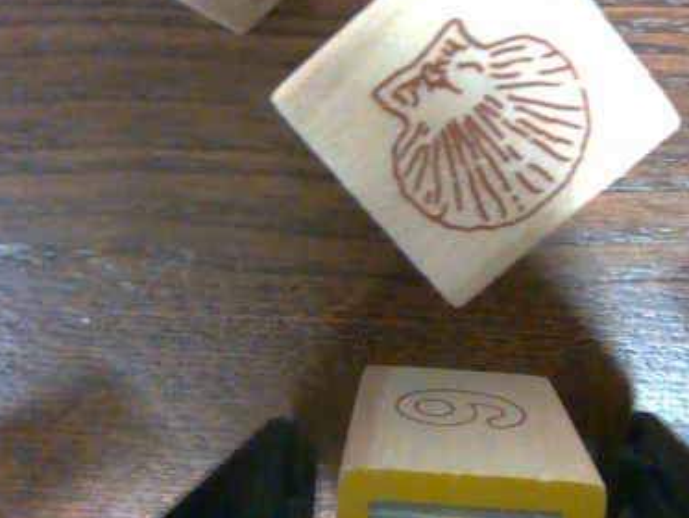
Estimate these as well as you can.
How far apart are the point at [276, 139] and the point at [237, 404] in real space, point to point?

0.044 metres

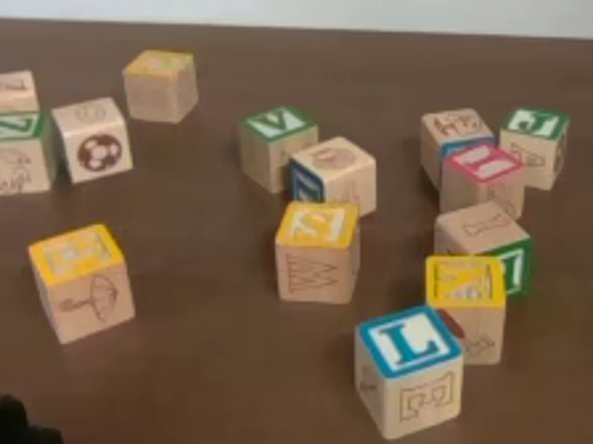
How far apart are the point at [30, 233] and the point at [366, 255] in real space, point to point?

0.157 metres

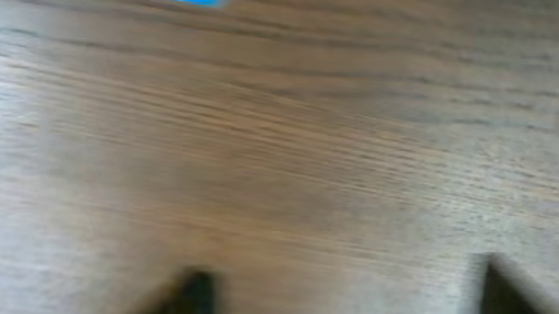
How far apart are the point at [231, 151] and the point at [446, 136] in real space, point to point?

0.065 metres

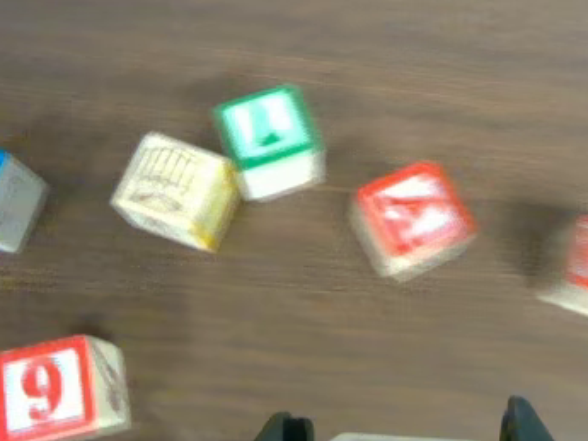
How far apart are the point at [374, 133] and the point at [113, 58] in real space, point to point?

0.123 metres

